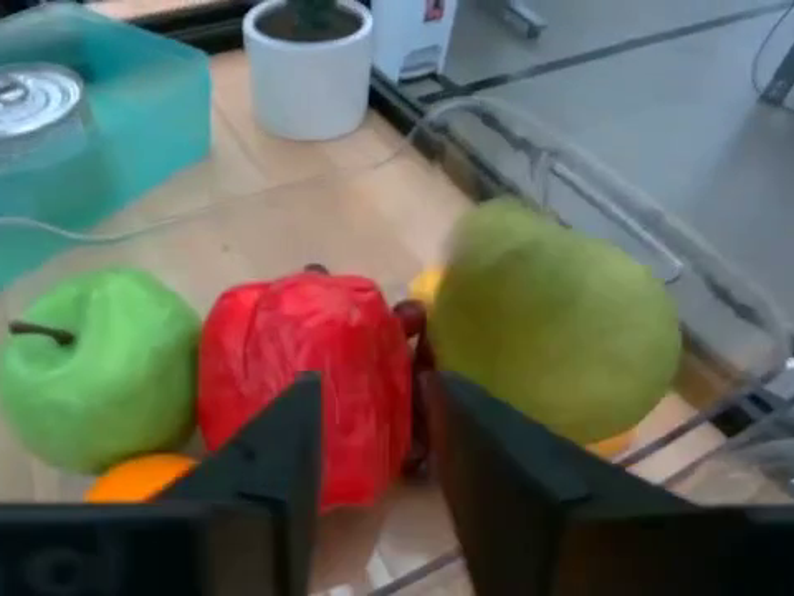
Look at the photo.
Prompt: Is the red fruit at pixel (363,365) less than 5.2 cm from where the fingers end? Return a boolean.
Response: false

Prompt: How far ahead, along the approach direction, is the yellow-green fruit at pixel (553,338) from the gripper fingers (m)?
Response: Roughly 0.061 m.

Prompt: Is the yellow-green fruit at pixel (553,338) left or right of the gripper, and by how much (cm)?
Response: 6.3 cm to the right to line up with the yellow-green fruit at pixel (553,338).

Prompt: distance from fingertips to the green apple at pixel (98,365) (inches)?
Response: 4.5 in in a straight line.

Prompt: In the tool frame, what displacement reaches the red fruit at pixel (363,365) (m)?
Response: The hand-frame displacement from the fingertips to the red fruit at pixel (363,365) is 0.002 m to the right, 0.026 m down and 0.063 m forward.

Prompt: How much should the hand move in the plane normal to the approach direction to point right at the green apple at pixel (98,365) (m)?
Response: The sideways and vertical offset from the gripper's axis to the green apple at pixel (98,365) is 0.087 m to the left and 0.028 m down.

